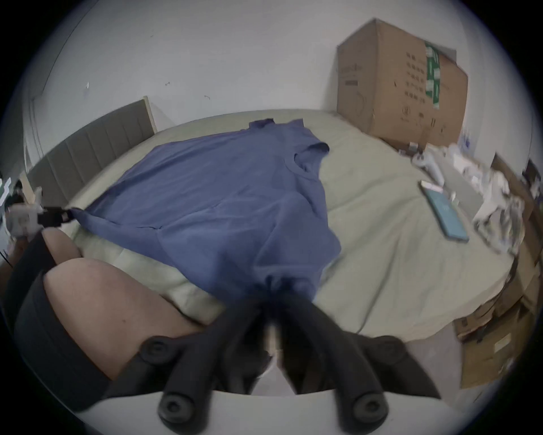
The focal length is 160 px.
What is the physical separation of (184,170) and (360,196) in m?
0.307

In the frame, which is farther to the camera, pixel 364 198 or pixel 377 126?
pixel 377 126

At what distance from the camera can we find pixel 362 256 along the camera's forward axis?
0.139m

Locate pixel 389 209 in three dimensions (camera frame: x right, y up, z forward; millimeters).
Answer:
(158, 11, 178)

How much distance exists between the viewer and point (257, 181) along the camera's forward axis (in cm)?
22.4

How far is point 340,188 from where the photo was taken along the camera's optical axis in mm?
214

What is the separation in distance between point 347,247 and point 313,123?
1.572 feet

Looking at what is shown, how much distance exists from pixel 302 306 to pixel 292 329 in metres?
0.013

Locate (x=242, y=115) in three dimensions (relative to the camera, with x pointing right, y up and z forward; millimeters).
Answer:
(-138, 483, 658)

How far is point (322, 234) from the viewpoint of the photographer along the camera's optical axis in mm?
154

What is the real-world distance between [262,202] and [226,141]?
0.258 metres

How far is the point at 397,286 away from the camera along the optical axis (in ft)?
0.364

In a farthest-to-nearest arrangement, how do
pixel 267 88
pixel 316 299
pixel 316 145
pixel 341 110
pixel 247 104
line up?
1. pixel 247 104
2. pixel 267 88
3. pixel 341 110
4. pixel 316 145
5. pixel 316 299

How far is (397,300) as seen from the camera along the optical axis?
0.102 m

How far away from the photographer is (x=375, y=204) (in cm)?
18.7

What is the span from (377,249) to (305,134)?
12.45 inches

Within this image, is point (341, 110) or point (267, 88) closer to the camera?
point (341, 110)

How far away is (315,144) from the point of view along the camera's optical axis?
305 mm

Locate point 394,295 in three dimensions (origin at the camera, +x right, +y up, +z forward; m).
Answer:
(0.111, -0.070, 0.106)

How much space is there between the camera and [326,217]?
173 millimetres

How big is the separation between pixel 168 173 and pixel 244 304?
31.4 centimetres

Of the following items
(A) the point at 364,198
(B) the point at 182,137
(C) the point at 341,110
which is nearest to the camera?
(A) the point at 364,198

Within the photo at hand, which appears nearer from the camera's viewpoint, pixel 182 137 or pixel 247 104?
pixel 182 137
